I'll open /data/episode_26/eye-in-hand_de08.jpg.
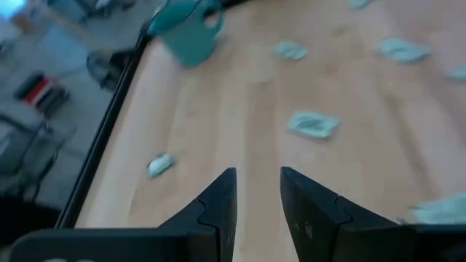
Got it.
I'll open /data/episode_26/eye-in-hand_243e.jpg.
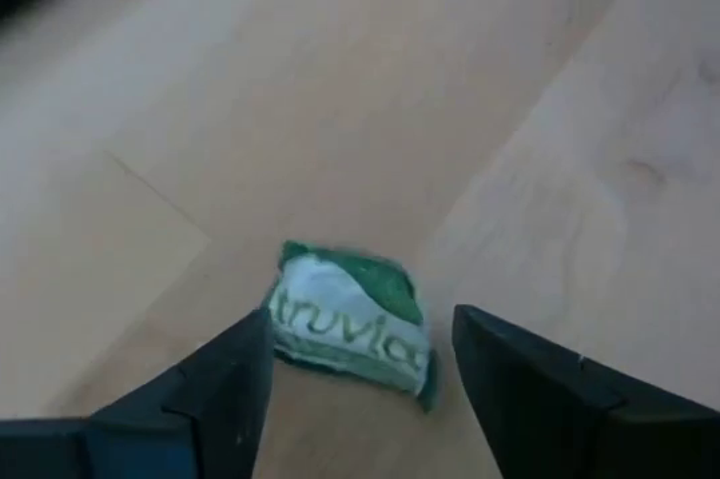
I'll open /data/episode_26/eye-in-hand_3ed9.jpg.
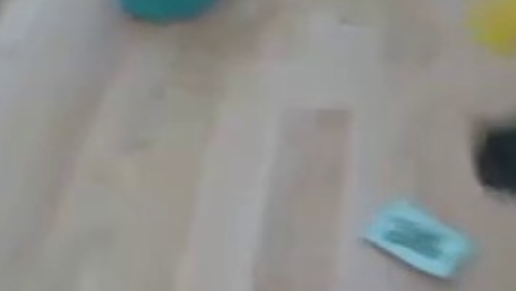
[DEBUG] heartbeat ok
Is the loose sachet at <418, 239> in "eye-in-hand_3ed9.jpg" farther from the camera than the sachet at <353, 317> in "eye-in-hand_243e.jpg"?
Yes.

